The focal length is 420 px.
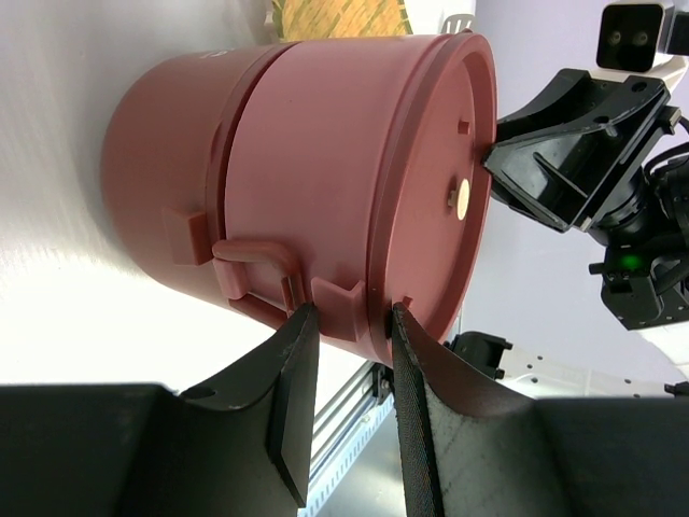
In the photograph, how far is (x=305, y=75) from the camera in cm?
14.8

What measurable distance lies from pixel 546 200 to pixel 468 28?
16.30 inches

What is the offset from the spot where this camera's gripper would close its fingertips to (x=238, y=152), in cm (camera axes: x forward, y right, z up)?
(0.3, -4.1, 5.8)

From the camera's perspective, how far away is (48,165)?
194 mm

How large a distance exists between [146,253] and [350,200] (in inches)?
4.92

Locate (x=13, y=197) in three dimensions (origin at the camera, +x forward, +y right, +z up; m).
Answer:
(0.185, -0.150, 0.027)

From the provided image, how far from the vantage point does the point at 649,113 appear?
24.4cm

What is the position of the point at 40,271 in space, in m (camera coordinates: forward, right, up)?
(0.200, -0.149, -0.006)

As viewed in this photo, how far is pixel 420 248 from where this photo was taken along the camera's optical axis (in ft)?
0.617

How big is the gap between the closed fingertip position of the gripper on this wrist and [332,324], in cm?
0.9

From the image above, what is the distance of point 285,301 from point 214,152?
0.062m

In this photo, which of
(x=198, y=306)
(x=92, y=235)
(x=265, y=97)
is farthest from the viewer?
(x=198, y=306)

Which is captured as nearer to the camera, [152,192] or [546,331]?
[152,192]

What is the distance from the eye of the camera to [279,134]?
0.474ft

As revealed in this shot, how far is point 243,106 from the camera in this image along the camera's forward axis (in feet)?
0.519

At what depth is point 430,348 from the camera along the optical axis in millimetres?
101

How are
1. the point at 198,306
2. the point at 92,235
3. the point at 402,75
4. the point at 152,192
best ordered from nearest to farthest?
the point at 402,75, the point at 152,192, the point at 92,235, the point at 198,306

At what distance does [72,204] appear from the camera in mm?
207

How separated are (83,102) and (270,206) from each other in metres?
0.130

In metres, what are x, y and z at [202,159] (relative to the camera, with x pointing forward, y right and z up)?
(0.162, -0.057, 0.038)

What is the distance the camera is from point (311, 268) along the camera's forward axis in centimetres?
14.3

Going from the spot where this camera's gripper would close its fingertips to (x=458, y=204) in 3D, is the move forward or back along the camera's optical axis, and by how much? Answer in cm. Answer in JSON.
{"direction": "forward", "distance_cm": 6.3}

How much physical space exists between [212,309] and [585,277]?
72.6 cm

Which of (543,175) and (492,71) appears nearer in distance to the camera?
(492,71)

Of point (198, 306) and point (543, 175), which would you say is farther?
point (198, 306)

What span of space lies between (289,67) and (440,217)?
0.317 feet

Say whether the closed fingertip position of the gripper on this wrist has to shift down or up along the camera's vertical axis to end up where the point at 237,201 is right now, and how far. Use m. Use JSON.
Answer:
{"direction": "up", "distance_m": 0.040}
